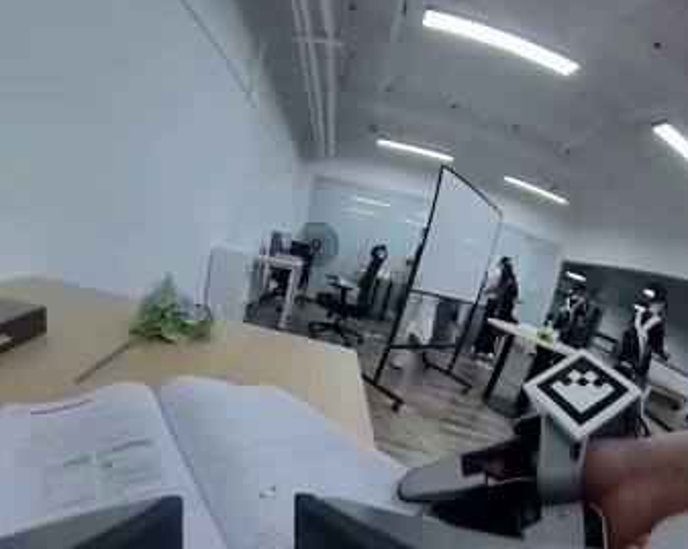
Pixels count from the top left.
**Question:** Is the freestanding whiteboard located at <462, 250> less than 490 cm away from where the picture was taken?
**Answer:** Yep

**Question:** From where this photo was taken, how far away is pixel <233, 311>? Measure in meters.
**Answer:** ~2.382 m

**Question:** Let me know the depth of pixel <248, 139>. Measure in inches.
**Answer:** ~105.8 in

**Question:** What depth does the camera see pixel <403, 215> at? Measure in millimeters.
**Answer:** ~5657 mm

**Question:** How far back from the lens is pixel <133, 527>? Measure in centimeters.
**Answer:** ~4.4 cm

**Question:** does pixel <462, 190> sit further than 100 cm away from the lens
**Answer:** Yep

